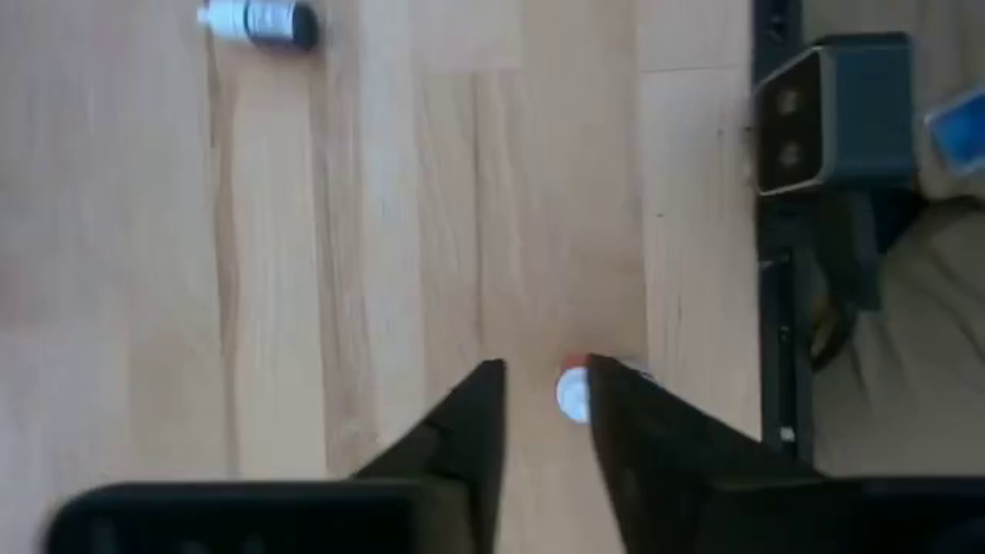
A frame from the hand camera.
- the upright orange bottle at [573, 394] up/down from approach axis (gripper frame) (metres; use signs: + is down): 0.040
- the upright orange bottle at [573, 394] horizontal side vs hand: right
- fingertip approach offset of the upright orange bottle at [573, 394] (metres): 0.053
